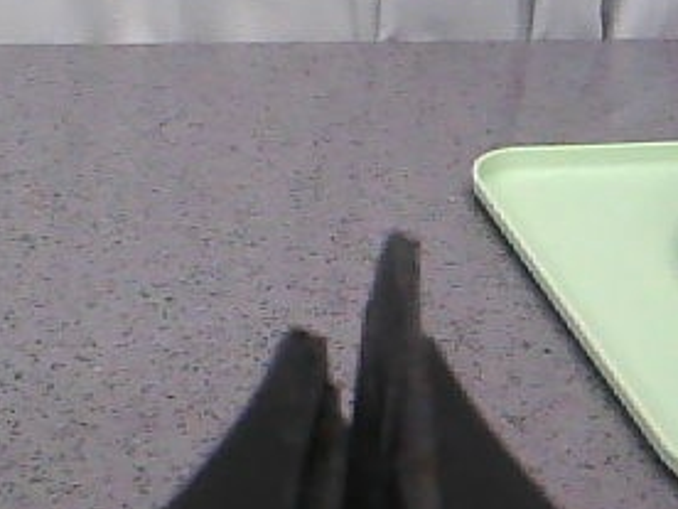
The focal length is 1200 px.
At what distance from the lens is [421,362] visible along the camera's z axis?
0.355ft

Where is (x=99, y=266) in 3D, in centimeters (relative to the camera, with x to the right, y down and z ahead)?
(-10.1, 0.5, 51.6)

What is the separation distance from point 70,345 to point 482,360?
15.8cm

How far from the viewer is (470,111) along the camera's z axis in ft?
2.273

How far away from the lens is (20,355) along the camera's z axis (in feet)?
1.498

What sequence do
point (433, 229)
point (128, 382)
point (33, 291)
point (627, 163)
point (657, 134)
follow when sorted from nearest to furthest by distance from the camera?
1. point (128, 382)
2. point (33, 291)
3. point (433, 229)
4. point (627, 163)
5. point (657, 134)

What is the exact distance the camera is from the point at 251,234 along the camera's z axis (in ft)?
1.797

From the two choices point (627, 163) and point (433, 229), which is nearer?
point (433, 229)

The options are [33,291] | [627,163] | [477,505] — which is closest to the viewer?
[477,505]

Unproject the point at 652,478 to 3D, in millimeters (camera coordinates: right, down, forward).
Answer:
(106, 75, 414)

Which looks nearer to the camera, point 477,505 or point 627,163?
point 477,505

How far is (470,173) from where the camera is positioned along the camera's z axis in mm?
618

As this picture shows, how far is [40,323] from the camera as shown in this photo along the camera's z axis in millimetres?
475

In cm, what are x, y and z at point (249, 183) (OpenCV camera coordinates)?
(-4.4, -3.5, 59.5)

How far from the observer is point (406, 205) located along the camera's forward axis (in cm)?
58.3

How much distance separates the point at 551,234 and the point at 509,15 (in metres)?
0.289

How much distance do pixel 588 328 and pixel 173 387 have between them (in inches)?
6.60

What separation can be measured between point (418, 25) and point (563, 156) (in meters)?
0.210

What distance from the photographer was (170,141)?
633mm

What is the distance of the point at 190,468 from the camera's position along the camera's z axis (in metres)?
0.408

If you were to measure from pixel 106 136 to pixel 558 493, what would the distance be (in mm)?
329

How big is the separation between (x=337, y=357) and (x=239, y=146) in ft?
0.645
